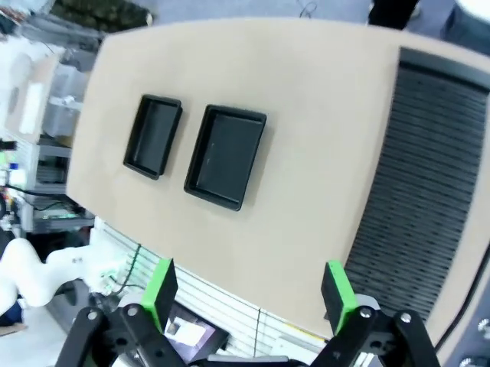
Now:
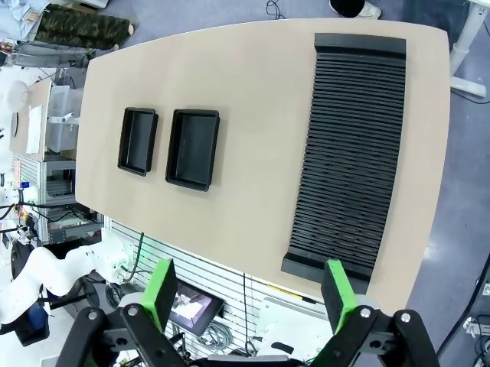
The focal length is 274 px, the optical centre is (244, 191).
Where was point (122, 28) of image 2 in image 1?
[140, 17]
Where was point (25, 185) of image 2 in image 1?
[14, 167]
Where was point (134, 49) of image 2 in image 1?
[162, 29]
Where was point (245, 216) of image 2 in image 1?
[282, 247]
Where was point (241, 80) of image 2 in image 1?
[297, 83]
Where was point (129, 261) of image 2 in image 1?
[119, 271]
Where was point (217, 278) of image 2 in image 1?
[224, 308]
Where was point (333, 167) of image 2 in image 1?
[400, 203]
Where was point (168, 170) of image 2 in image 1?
[188, 177]
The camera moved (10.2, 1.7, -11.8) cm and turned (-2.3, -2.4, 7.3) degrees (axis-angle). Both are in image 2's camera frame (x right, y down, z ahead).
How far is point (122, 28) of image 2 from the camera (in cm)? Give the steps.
Same point in image 1: (140, 17)
Lens distortion: too large to triangulate
Depth ≈ 191.7 cm
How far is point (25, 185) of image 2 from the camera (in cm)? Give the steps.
Same point in image 1: (14, 167)
Lens distortion: too large to triangulate
Depth ≈ 166.9 cm
